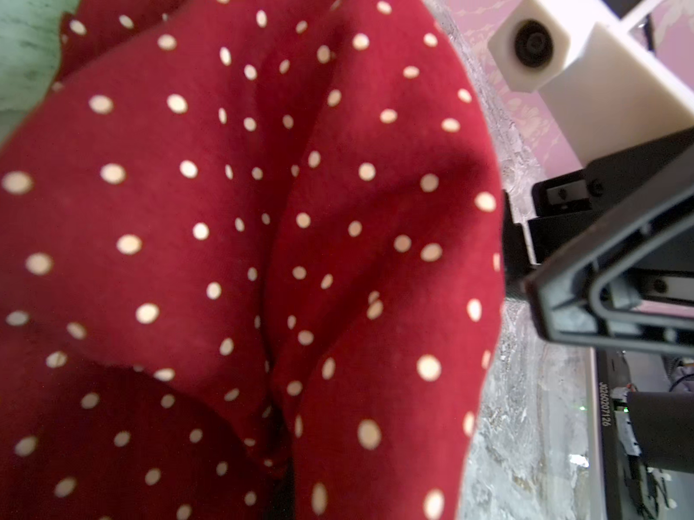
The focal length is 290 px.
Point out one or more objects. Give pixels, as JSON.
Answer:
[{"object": "skirt", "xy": [233, 270]}]

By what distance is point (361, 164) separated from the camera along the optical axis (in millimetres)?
67

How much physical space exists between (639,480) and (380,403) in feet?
1.225

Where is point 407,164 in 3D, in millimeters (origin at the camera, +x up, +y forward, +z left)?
(20, 65, -14)

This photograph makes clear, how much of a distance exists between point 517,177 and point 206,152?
1.193 ft

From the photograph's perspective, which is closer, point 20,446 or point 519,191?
point 20,446

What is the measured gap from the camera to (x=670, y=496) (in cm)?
31.0

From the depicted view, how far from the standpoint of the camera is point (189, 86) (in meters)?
0.068

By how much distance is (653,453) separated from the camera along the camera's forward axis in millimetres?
268

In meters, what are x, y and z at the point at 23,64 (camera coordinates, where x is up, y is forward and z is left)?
(0.057, 0.092, 0.100)

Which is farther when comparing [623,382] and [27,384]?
[623,382]

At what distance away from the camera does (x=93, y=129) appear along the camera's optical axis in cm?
5.9

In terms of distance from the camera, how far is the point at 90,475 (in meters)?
0.071

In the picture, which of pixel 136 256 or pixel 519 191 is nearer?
pixel 136 256

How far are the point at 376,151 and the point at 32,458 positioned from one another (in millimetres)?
98

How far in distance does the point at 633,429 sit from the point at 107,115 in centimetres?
43.1

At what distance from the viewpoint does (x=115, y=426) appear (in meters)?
0.075

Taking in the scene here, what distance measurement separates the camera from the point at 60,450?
0.224 feet
